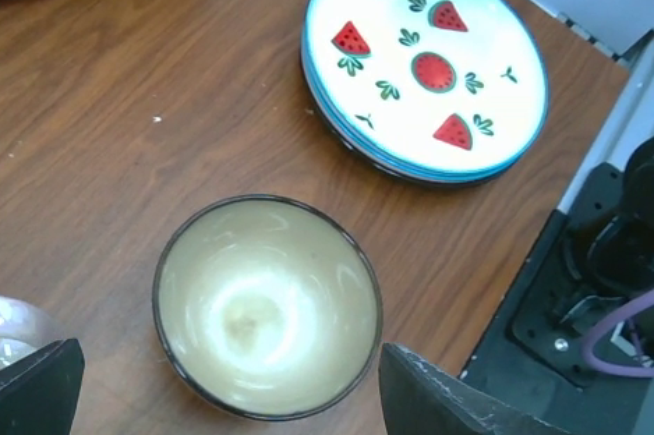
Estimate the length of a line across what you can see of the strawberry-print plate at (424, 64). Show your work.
Physical span ≈ 20.5 cm
Opposite edges: (310, 6), (539, 130)
Span in the image = √((539 - 310)² + (130 - 6)²) = 260 px
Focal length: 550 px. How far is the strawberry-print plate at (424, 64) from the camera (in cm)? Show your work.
Distance = focal length · physical span / span in the image = 550 · 20.5 / 260 = 43.4 cm
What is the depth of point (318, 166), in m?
0.42
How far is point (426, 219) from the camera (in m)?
0.42
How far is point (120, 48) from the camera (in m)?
0.42
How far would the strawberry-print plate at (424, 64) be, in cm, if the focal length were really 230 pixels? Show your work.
Distance = focal length · physical span / span in the image = 230 · 20.5 / 260 = 18.1 cm
